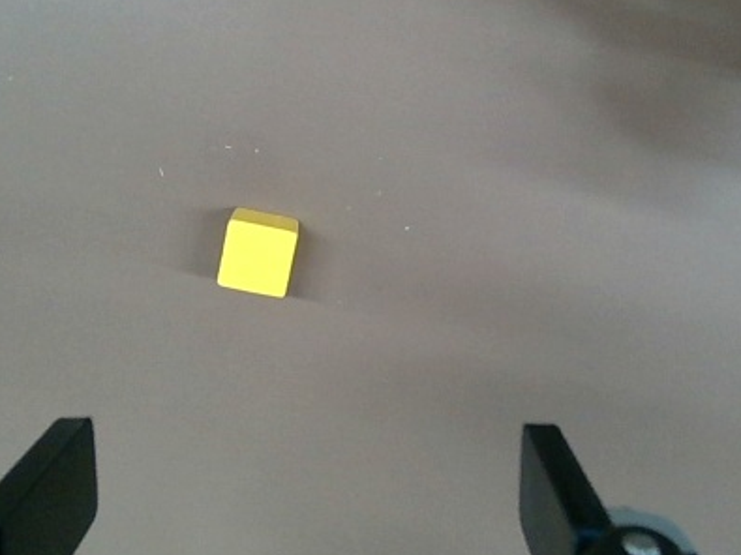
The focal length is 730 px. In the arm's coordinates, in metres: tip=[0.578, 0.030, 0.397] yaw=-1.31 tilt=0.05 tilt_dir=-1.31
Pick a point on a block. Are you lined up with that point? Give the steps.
Block: pixel (259, 255)
Where the gripper would land: (316, 195)
Error right in the picture ≈ -0.041 m
Error up in the picture ≈ -0.037 m
Picture right, in the arm's axes = (cos(yaw), sin(yaw)) = (cos(-1.31), sin(-1.31)) = (0.258, -0.966)
Picture up, in the arm's axes = (-sin(yaw), cos(yaw)) = (0.966, 0.258)
Move = error right × picture right + error up × picture up = -0.041 × (0.258, -0.966) + (-0.037) × (0.966, 0.258) = (-0.046, 0.030) m
New position = tip + move = (0.578, 0.030) + (-0.046, 0.030) = (0.532, 0.060) m
Length of the move = √((-0.046)² + 0.030²) = 0.055 m
Lined up (within 0.02 m)? 0.055 ≥ 0.02, so no
